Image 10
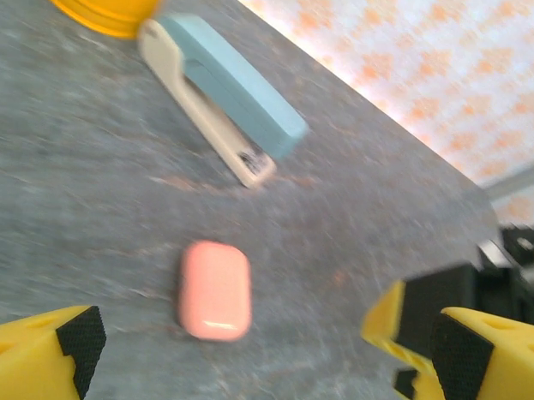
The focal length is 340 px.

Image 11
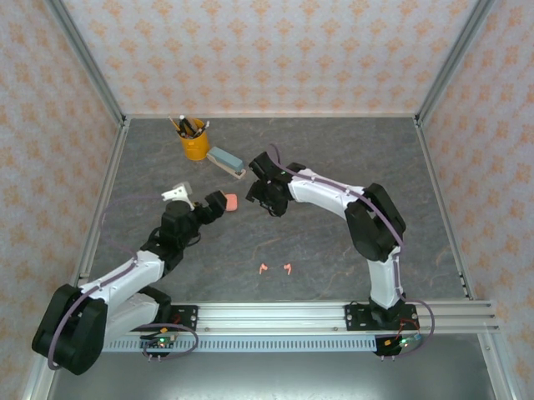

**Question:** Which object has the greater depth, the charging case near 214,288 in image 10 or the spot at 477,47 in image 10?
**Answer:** The spot at 477,47 in image 10 sits farther back.

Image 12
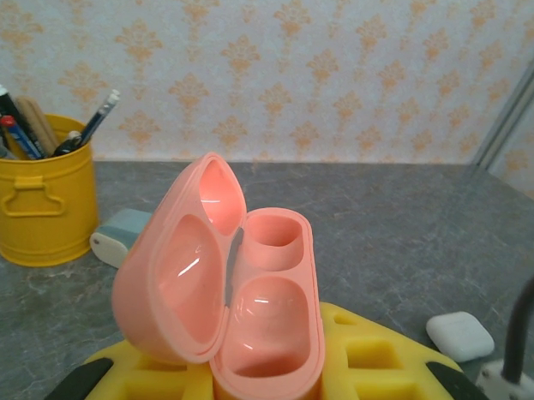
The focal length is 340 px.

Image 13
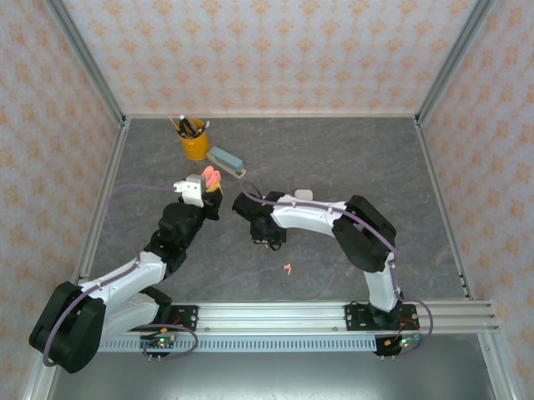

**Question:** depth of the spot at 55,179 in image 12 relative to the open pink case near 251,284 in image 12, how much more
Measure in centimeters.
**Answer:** Close to 19.7 centimeters.

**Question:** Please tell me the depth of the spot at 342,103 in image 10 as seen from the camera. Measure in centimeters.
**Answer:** Depth: 49.5 centimeters.

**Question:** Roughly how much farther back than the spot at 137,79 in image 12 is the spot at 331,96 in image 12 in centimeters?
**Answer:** 11.9 centimeters behind.

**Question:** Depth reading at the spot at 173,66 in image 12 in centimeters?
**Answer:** Roughly 48.1 centimeters.

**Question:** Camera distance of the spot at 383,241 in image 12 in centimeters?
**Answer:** Maybe 45.5 centimeters.

